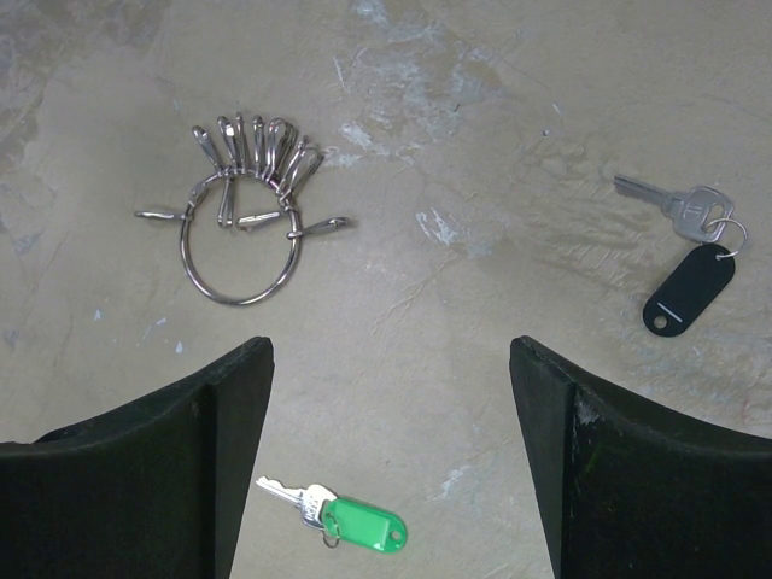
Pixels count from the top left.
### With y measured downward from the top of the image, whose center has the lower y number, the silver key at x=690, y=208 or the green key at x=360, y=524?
The silver key

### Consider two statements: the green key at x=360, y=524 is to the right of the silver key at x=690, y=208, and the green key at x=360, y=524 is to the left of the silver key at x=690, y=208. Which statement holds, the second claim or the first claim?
The second claim

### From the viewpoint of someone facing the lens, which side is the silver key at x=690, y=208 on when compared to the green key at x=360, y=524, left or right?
Left

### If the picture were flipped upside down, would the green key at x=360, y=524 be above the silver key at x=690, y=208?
Yes

